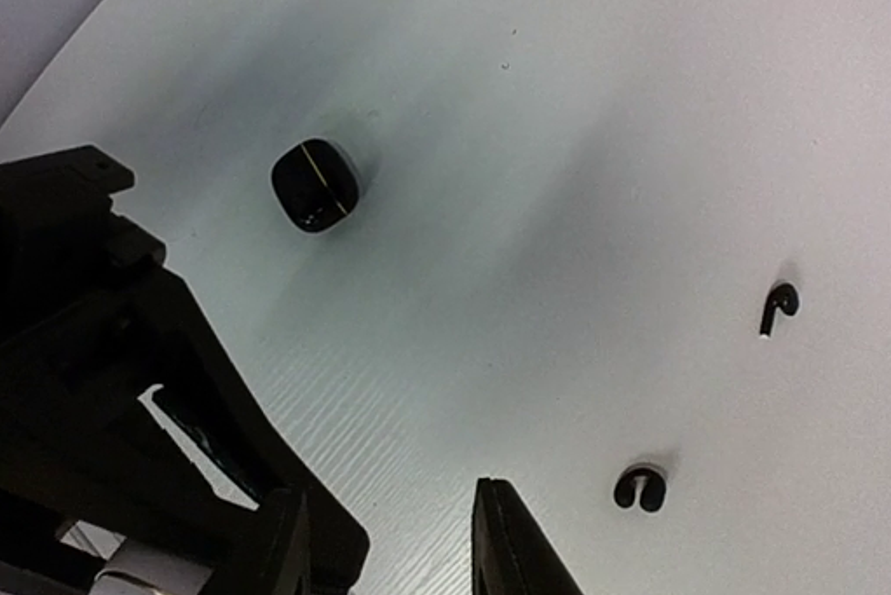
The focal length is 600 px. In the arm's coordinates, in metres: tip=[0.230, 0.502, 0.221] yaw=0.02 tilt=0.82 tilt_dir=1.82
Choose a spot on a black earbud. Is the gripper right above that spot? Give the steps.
Black earbud: pixel (640, 475)
Where the gripper would land: (484, 442)
Offset right in the picture ≈ 0.082 m
Offset up in the picture ≈ -0.024 m
Picture right, in the arm's axes = (cos(yaw), sin(yaw)) = (cos(0.02), sin(0.02)) = (1.000, 0.020)
Picture up, in the arm's axes = (-sin(yaw), cos(yaw)) = (-0.020, 1.000)
Move = offset right × picture right + offset up × picture up = 0.082 × (1.000, 0.020) + (-0.024) × (-0.020, 1.000) = (0.082, -0.022) m
New position = tip + move = (0.230, 0.502) + (0.082, -0.022) = (0.312, 0.480) m
Length of the move = √(0.082² + (-0.022)²) = 0.085 m
Lined up (within 0.02 m)? 0.085 ≥ 0.02, so no
